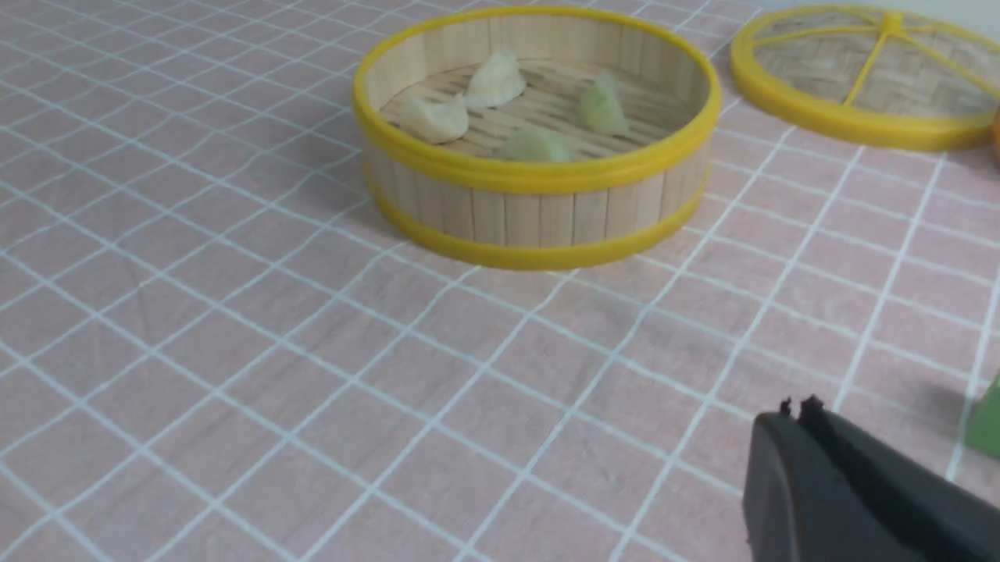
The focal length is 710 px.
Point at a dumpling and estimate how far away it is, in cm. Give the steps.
Pixel: (498, 83)
Opposite edges: (484, 63), (501, 105)
Size in the image = sqrt((501 - 484)^2 + (105 - 63)^2) = 45 px
Actual size ≈ 3.0 cm
Depth = focal length * actual size / size in the image = 710 * 3.0 / 45 = 47.3 cm
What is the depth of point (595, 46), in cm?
52.6
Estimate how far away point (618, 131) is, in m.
0.457
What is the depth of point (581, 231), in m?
0.392
